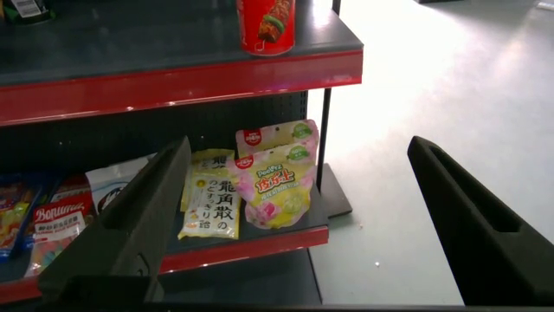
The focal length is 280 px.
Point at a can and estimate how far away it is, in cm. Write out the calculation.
Pixel: (266, 16)
Edge pixels: (240, 28), (294, 28)
Apparent span = 294 - 240 = 54 px
Real span ≈ 6.1 cm
Depth = focal length * real span / apparent span = 280 * 6.1 / 54 = 31.6 cm
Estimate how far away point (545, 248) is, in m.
0.071
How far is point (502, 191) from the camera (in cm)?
143.5
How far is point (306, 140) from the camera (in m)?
0.557
